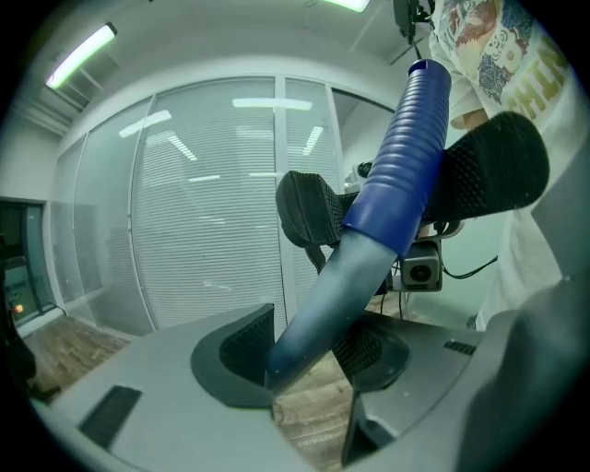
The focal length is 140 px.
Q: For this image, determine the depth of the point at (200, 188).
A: 0.859 m
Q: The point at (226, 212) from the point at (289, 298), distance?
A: 0.810 m
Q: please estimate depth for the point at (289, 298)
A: 1.054 m
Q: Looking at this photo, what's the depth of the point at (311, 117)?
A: 0.992 m
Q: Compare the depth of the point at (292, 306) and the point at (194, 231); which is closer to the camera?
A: the point at (194, 231)
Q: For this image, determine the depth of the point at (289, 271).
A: 1.039 m
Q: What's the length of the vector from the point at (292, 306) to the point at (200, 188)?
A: 1.158 m
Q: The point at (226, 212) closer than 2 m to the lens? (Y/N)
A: Y
